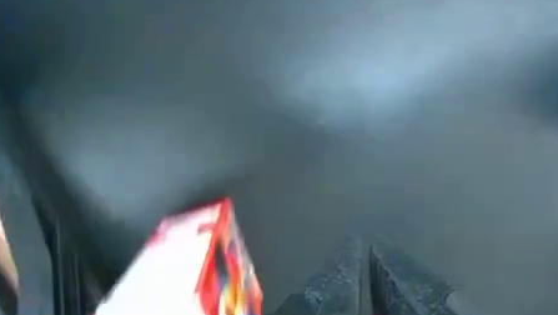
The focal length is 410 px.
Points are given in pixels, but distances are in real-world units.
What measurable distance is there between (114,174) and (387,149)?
7.04 inches

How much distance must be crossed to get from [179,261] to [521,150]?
254mm

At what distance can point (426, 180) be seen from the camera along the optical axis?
0.936 ft

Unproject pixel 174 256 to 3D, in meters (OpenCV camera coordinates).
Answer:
(-0.052, 0.050, 0.208)

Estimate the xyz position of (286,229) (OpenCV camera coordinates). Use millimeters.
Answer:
(6, 50, 282)

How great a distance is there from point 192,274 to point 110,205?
112mm

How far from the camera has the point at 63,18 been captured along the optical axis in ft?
0.80

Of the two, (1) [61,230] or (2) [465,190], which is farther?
(2) [465,190]

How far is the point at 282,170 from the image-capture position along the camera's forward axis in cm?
27.4

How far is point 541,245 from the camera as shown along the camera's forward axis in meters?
0.31

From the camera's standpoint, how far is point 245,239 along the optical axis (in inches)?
11.06

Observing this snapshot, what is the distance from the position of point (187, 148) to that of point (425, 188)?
0.17m

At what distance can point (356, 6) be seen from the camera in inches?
10.11

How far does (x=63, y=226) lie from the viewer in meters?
0.27

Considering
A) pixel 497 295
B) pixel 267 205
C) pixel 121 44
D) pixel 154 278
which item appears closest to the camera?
pixel 154 278

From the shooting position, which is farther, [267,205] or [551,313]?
[551,313]

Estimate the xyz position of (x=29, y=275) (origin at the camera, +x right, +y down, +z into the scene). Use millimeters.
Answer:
(-134, 64, 231)

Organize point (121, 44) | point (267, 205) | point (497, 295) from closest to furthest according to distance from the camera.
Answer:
point (121, 44)
point (267, 205)
point (497, 295)

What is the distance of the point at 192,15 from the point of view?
0.821ft

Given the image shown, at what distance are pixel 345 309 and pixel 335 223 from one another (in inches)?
8.84

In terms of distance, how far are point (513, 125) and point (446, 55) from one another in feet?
0.25

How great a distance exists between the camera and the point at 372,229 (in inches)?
11.37

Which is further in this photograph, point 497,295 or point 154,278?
point 497,295
